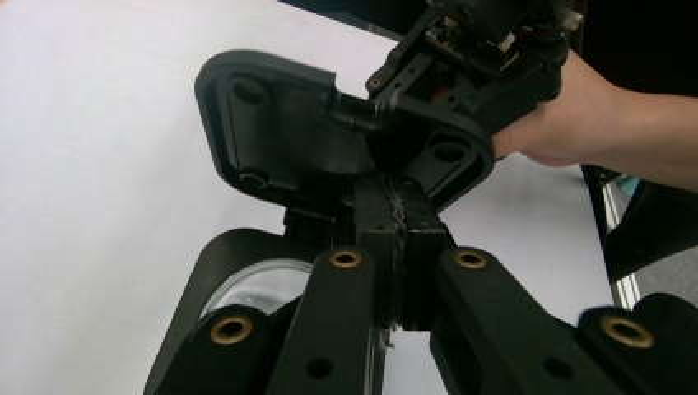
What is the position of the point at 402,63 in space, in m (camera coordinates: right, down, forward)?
(0.026, -0.067, 0.177)

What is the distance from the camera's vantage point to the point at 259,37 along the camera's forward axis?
32.0 cm

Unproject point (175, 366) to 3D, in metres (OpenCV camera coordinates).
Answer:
(-0.025, 0.024, 0.051)

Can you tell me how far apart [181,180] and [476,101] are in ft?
0.60

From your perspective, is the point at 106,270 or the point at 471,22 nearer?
the point at 471,22

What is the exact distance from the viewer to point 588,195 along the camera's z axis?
322mm

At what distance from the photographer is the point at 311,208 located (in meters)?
0.14

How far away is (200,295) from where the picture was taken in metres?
0.12

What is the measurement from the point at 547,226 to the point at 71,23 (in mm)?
409

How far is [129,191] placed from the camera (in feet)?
0.72

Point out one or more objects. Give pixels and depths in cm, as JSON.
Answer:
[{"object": "black hinged lid", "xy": [330, 130], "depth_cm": 9.3}]

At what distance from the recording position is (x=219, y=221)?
0.733 feet

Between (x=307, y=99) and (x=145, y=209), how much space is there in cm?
17.5

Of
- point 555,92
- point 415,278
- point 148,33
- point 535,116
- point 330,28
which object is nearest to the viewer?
point 415,278

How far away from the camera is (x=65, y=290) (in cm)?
18.3

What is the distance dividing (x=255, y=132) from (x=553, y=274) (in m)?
0.26

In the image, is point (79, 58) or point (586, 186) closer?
point (79, 58)

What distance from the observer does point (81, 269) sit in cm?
19.0
